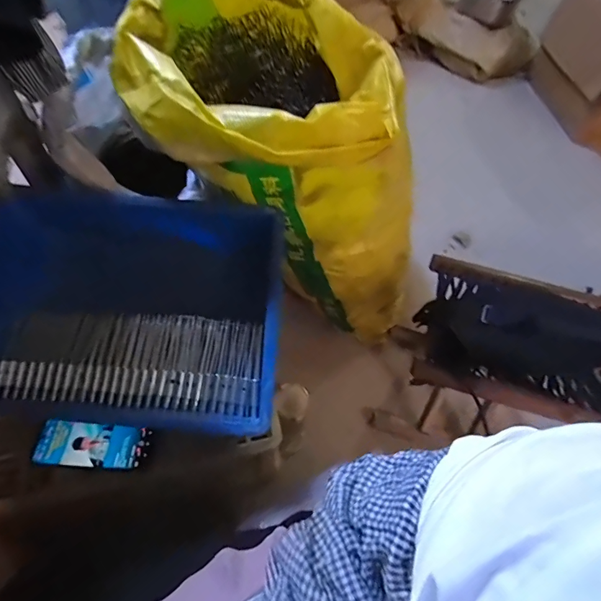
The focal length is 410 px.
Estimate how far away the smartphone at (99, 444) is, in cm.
57.9
